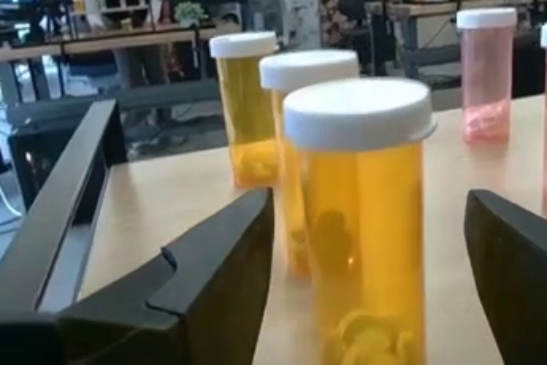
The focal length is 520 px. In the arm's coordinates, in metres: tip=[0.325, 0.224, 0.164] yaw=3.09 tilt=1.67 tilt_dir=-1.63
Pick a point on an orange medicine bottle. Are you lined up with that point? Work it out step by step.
Orange medicine bottle: at (359, 238)
Going straight down, the gripper lands at: (380, 214)
Offset right in the picture ≈ -0.005 m
Offset up in the picture ≈ -0.014 m
Picture right, in the arm's axes = (cos(yaw), sin(yaw)) = (cos(3.09), sin(3.09)) = (-0.999, 0.052)
Picture up, in the arm's axes = (-sin(yaw), cos(yaw)) = (-0.052, -0.999)
Move = offset right * picture right + offset up * picture up = -0.005 * (-0.999, 0.052) + (-0.014) * (-0.052, -0.999) = (0.006, 0.014) m
Goal = tip + move = (0.325, 0.224) + (0.006, 0.014) = (0.331, 0.238) m
Length of the move = sqrt(0.006^2 + 0.014^2) = 0.015 m
Lined up (within 0.02 m)? 0.015 < 0.02, so yes
